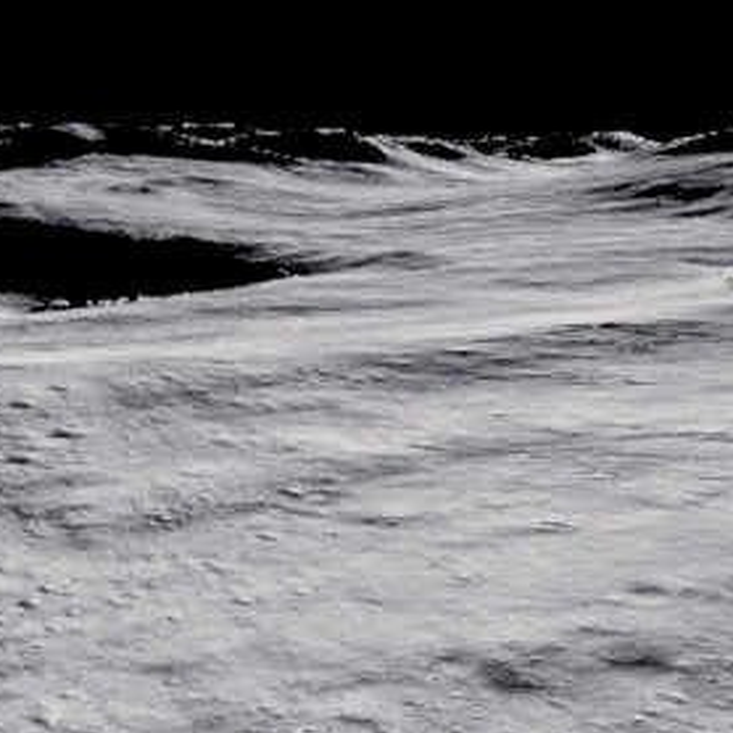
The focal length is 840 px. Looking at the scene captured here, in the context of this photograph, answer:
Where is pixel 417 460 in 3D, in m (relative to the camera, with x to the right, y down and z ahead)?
(1.49, 2.96, 25.36)

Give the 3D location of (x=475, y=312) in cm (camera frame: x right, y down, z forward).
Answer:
(867, -378, 7103)

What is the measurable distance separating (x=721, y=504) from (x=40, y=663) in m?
14.1

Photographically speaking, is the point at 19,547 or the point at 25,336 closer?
the point at 19,547

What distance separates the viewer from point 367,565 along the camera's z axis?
16.7m

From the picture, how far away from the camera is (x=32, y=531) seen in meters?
20.8

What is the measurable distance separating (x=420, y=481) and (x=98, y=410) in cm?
1647

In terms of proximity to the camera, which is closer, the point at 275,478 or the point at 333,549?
the point at 333,549

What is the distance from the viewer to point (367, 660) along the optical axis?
12458 millimetres

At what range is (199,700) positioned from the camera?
11.7 m

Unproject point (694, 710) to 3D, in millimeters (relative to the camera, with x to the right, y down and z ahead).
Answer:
(4089, 4332, 10198)

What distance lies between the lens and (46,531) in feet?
68.1

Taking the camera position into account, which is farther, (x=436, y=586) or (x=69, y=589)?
(x=69, y=589)

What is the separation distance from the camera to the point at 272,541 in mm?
18854

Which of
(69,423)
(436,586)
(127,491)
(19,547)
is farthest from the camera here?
(69,423)

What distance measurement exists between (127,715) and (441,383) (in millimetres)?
26278

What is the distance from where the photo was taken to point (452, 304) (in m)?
78.7

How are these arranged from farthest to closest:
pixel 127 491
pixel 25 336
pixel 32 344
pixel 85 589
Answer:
pixel 25 336, pixel 32 344, pixel 127 491, pixel 85 589

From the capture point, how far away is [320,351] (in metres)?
45.5

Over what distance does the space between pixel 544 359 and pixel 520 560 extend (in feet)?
81.4

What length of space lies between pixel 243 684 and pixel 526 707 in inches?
166

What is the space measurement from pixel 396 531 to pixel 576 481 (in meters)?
5.40

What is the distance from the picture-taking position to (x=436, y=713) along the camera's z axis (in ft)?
35.2
